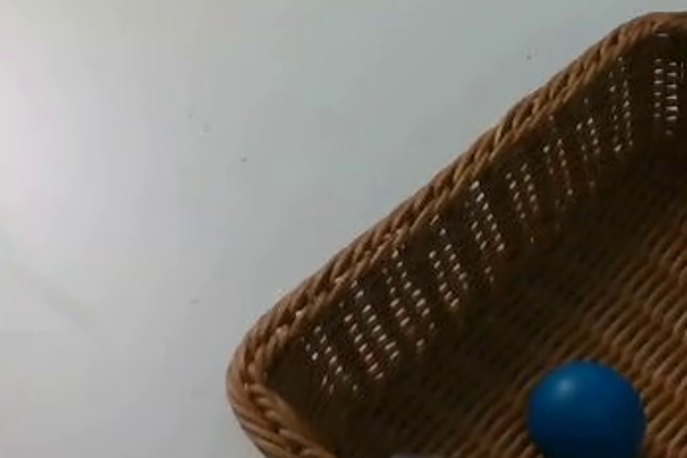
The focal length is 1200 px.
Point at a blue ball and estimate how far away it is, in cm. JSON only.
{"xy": [583, 417], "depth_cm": 43.7}
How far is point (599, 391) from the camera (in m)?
0.44
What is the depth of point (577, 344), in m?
0.50
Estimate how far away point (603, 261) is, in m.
0.53
